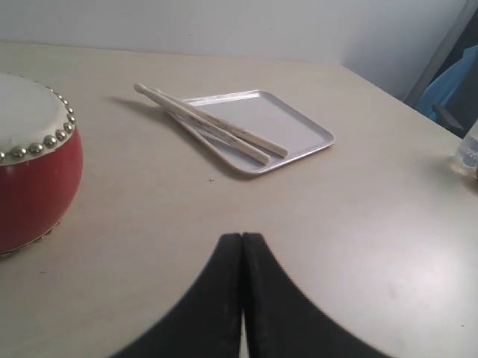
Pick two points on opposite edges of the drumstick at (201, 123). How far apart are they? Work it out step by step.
Physical size ≈ 22.8 cm
Edge pixels: (134, 85), (269, 162)
Size in pixels = sqrt((269 - 134)^2 + (162 - 85)^2) = 155 px
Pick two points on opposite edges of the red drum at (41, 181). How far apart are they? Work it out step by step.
Physical size ≈ 12.3 cm
Edge pixels: (41, 86), (41, 237)
Size in pixels = 237 - 86 = 151 px
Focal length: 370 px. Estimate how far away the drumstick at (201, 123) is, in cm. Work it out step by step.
Distance = focal length * physical size / size in pixels = 370 * 22.8 / 155 = 54.4 cm
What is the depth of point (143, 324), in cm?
28.0
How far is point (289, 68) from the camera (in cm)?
92.5
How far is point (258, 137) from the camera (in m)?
0.546
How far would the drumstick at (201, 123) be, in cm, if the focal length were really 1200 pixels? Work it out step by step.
Distance = focal length * physical size / size in pixels = 1200 * 22.8 / 155 = 176.5 cm
